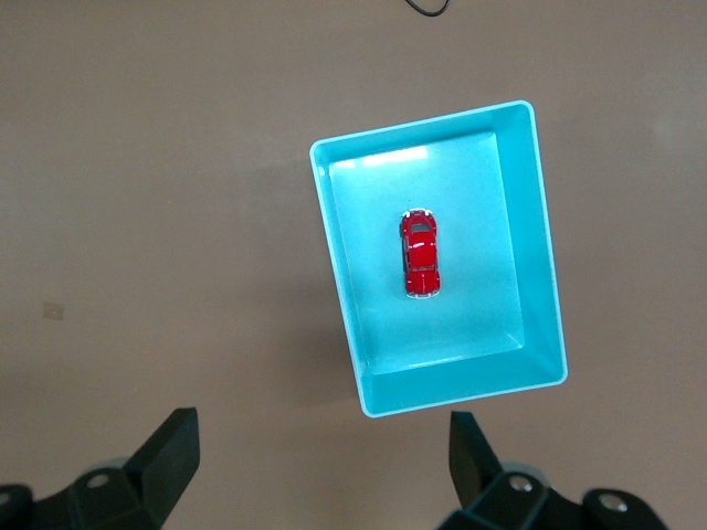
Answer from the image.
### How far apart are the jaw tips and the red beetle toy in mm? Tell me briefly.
Something like 385mm.

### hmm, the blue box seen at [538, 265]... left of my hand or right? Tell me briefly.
The answer is right.

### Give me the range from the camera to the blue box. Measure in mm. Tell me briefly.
About 500mm.

